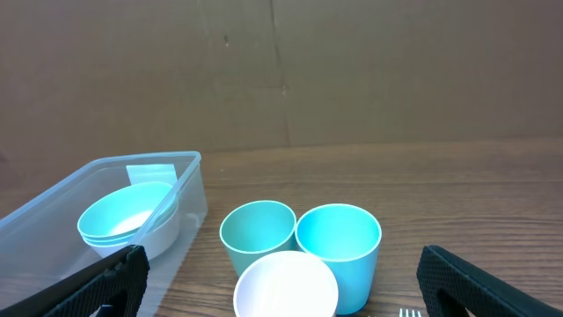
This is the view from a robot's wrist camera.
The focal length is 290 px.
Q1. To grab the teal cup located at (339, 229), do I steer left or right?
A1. right

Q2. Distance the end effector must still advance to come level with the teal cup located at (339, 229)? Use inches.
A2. 6.5

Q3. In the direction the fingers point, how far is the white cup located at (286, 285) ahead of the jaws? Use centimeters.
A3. 9.0

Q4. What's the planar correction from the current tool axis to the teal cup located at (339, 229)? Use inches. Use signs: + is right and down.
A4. [2.4, 4.7]

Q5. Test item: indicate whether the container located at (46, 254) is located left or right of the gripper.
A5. left

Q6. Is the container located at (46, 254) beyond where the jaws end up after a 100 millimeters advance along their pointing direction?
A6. yes

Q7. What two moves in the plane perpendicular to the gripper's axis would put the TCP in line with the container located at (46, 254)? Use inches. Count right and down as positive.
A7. [-11.5, 7.3]

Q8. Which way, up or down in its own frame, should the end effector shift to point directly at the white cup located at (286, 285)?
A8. down

